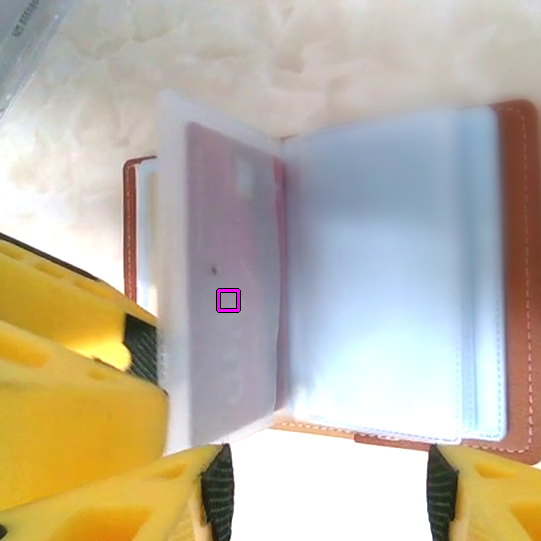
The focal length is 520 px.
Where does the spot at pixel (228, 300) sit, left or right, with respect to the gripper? left
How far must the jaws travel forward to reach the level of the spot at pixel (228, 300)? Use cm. 6.4 cm
